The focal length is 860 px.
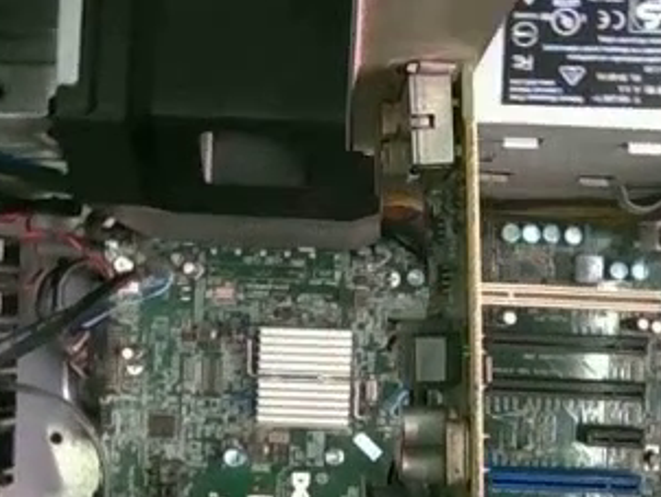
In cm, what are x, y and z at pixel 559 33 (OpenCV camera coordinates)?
(6.4, -6.0, 24.7)

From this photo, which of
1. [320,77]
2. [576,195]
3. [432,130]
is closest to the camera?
[432,130]

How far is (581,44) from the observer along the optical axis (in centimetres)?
24.6

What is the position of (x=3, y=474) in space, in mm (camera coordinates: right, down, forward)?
(-129, 89, 334)

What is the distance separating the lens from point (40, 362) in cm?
39.4

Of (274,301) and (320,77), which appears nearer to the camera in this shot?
(320,77)

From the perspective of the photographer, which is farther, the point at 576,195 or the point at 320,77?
the point at 576,195

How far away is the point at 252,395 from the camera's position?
382 mm

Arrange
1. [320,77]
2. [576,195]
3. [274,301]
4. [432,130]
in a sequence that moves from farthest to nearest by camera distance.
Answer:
[274,301]
[576,195]
[320,77]
[432,130]

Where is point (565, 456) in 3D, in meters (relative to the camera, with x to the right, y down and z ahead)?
(0.105, 0.093, 0.374)

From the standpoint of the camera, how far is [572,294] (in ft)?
1.207

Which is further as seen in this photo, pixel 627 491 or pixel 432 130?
pixel 627 491

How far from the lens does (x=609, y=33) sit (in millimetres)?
246

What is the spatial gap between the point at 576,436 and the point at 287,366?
0.132 metres

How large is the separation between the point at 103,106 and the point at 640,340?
0.808ft

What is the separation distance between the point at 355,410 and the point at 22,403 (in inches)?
6.14

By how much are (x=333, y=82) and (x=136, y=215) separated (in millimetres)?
95

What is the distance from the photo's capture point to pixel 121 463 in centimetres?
38.3

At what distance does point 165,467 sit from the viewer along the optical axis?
382mm

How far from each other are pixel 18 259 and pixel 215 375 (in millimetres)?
96

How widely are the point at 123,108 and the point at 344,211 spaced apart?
7.2 centimetres

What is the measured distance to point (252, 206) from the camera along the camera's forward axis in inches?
10.72

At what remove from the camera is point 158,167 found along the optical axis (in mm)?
266
